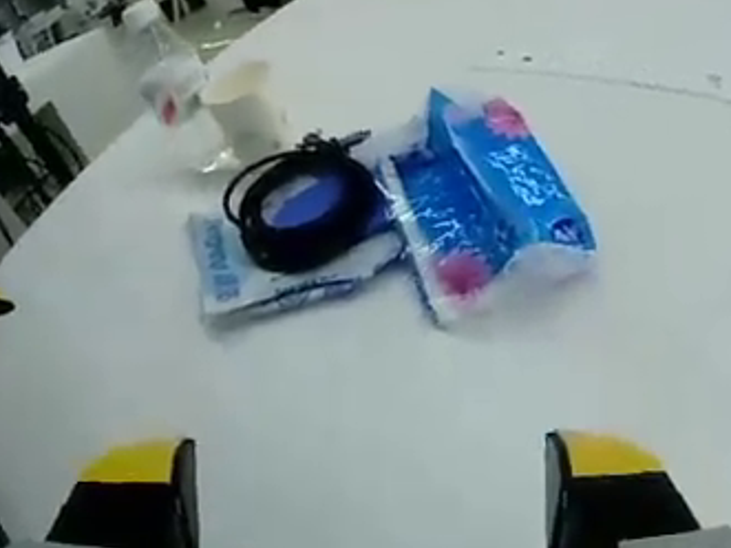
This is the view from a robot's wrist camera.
How far back from the lens is pixel (60,409)?
28.1 cm
the depth at pixel (380,370)?
24.4 cm
Pixel (533,310) — depth?
24.1 cm
